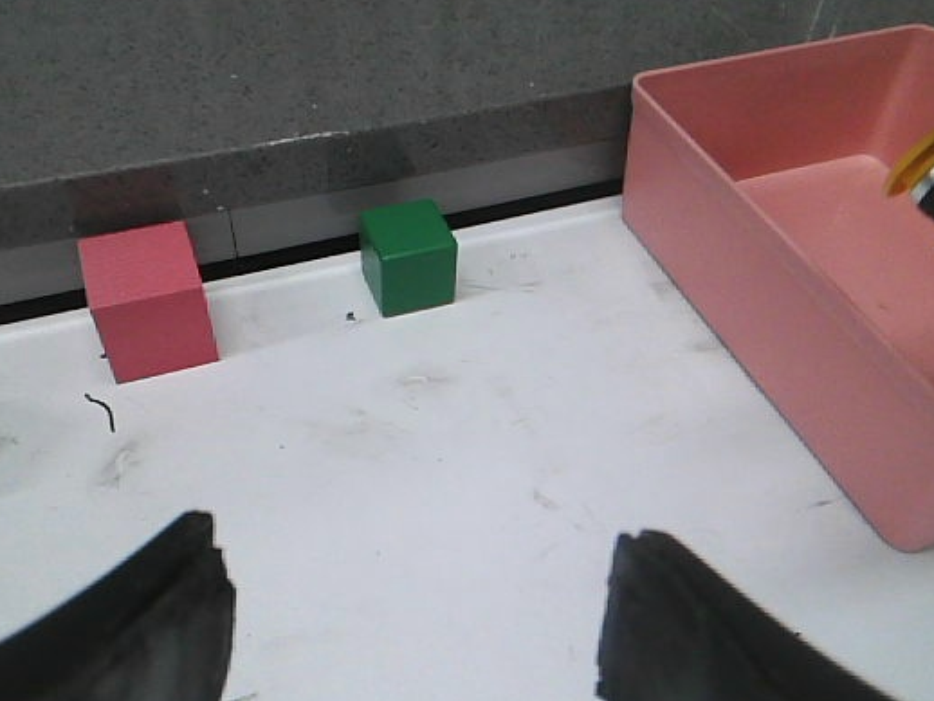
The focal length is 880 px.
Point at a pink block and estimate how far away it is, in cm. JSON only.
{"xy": [141, 276], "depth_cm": 48.4}
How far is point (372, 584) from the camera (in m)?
0.428
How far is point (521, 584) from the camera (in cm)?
43.1
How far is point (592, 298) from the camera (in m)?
0.569
